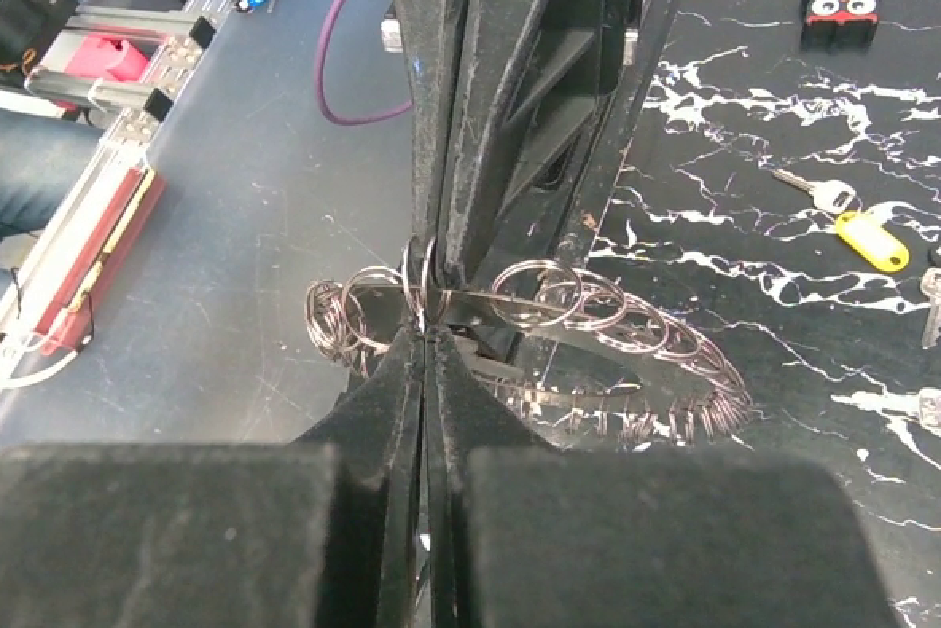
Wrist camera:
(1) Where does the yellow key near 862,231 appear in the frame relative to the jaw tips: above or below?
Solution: The yellow key near 862,231 appears above the jaw tips in the frame.
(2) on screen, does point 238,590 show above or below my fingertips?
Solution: Point 238,590 appears below the fingertips in the camera image.
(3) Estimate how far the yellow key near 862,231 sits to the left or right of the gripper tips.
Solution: Maybe 28.8 centimeters right.
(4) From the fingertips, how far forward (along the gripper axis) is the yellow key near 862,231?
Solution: 20.0 centimeters in the pointing direction.
